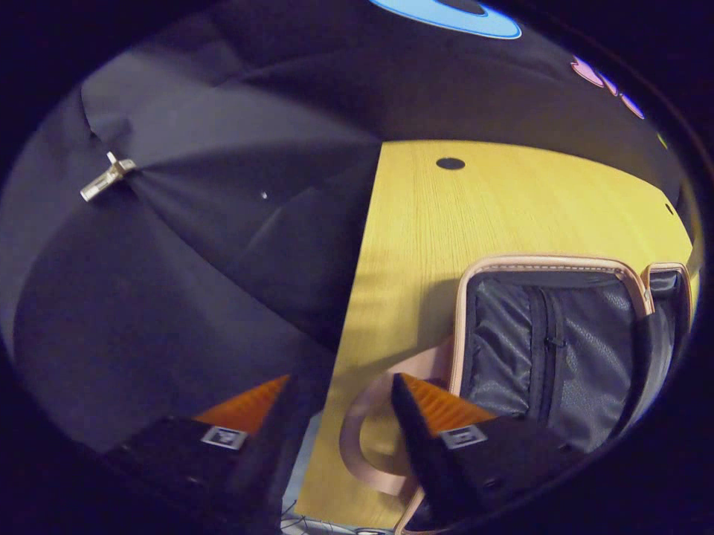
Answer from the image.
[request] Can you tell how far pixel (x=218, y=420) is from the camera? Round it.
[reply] Approx. 7cm
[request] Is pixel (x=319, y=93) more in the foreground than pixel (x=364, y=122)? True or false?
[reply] True
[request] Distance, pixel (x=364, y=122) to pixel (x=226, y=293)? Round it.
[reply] Approx. 43cm
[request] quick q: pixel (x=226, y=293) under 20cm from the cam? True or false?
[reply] False
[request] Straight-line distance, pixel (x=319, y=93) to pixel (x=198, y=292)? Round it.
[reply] Approx. 42cm
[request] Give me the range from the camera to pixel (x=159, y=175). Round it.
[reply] Approx. 22cm
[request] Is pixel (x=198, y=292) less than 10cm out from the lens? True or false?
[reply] False
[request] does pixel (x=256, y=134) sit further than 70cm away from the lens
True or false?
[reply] False
